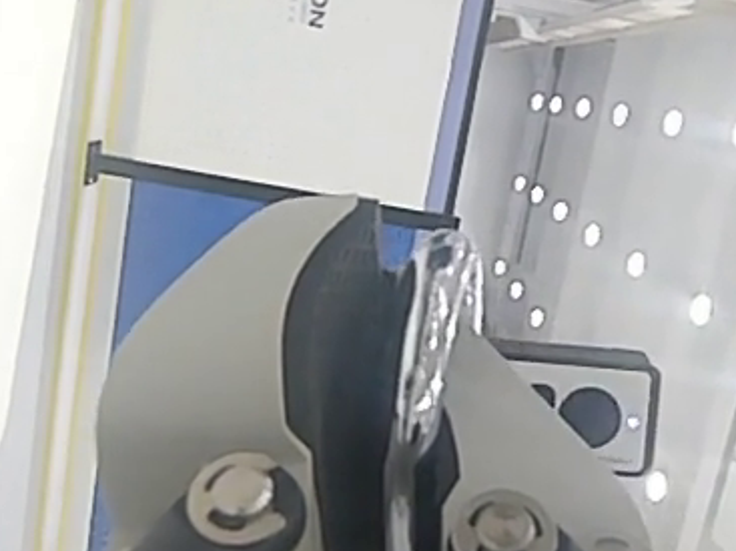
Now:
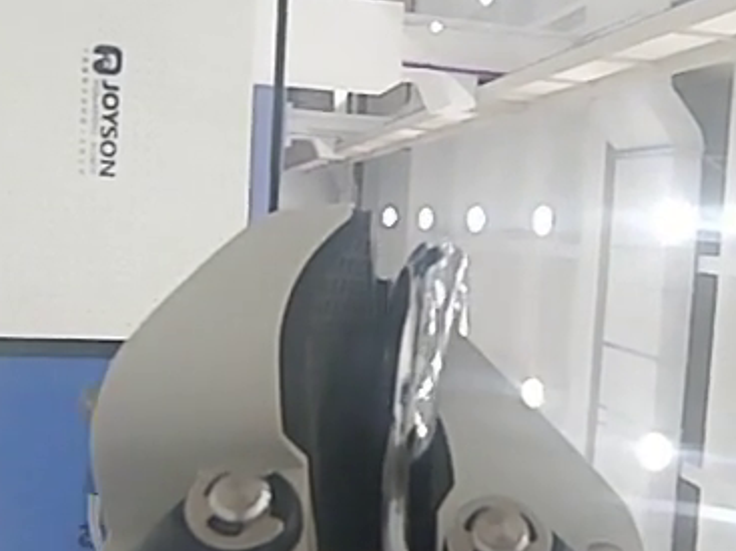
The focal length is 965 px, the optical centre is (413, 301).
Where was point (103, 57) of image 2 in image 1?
out of view
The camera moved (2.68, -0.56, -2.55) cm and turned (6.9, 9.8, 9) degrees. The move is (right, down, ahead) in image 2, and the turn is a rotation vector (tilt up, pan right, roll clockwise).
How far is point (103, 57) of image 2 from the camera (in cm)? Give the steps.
In image 1: out of view, so can't triangulate
Depth ≈ 284.5 cm
